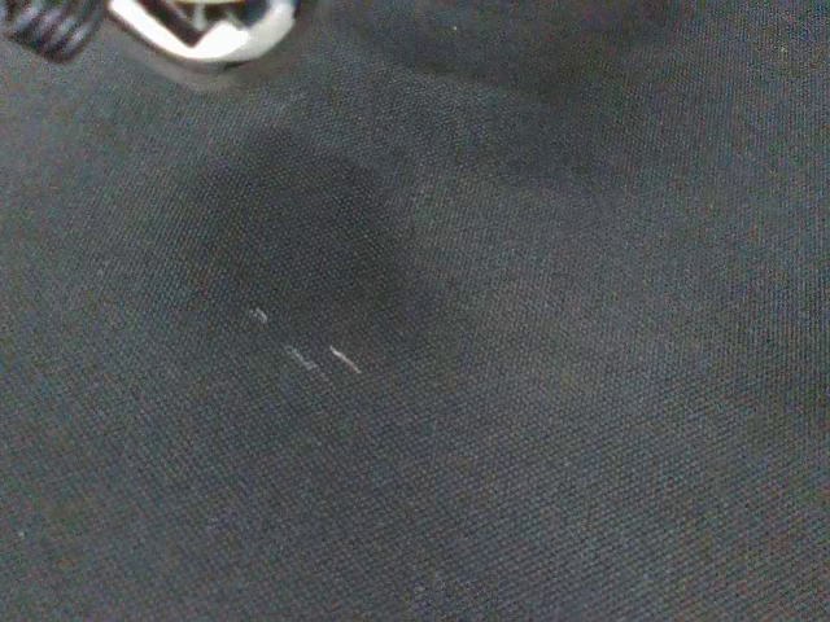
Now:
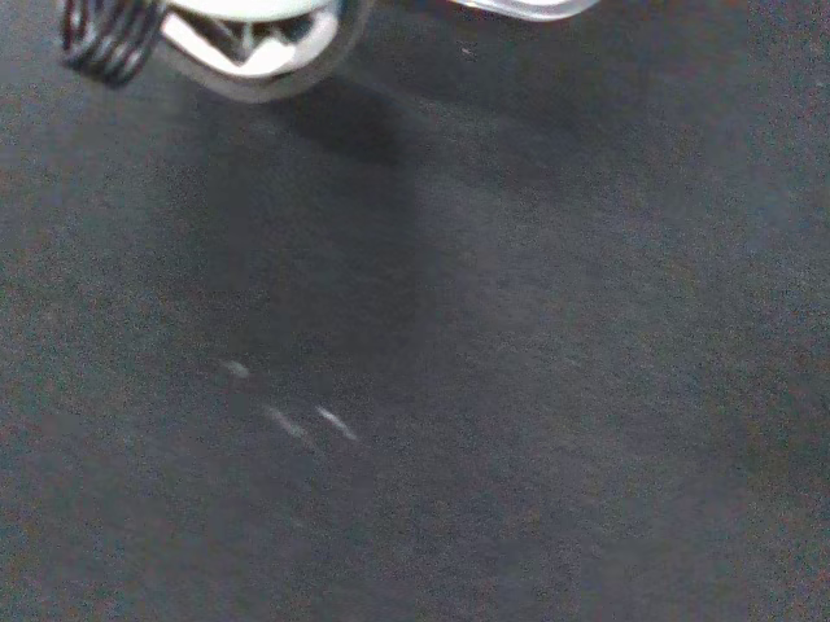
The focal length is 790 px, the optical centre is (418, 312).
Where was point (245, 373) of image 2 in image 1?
[266, 319]
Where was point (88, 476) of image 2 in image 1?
[137, 401]
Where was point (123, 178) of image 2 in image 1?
[161, 155]
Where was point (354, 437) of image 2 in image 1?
[360, 371]
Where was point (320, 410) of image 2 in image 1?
[331, 348]
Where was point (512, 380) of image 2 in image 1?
[497, 323]
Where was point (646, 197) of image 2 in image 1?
[620, 166]
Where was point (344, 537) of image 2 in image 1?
[351, 451]
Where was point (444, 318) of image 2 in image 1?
[438, 271]
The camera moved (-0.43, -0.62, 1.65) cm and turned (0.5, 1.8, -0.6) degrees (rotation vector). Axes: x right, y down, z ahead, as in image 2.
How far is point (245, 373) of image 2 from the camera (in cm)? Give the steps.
Same point in image 1: (266, 319)
Lens distortion: small
With the camera's turn undone = (266, 319) rotated by (-0.5, -1.8, 0.6) degrees = (240, 324)
Parallax in y = 324 - 373 = -49 px
Pixels from centre = 324 - 312 = 12 px
Depth = (focal length * move down - pixels from centre * move ahead) / parallax = (790 * (-0.62) - 12 * 1.65) / (-49) = (-489.8 - 19.8) / (-49) = -509.6 / (-49) = 10.4 cm
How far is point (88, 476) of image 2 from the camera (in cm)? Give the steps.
Same point in image 1: (137, 401)
Lens distortion: small
With the camera's turn undone = (137, 401) rotated by (-0.5, -1.8, 0.6) degrees = (107, 406)
Parallax in y = 406 - 476 = -70 px
Pixels from centre = 406 - 312 = 94 px
Depth = (focal length * move down - pixels from centre * move ahead) / parallax = (790 * (-0.62) - 94 * 1.65) / (-70) = (-489.8 - 155.1) / (-70) = -644.9 / (-70) = 9.2 cm
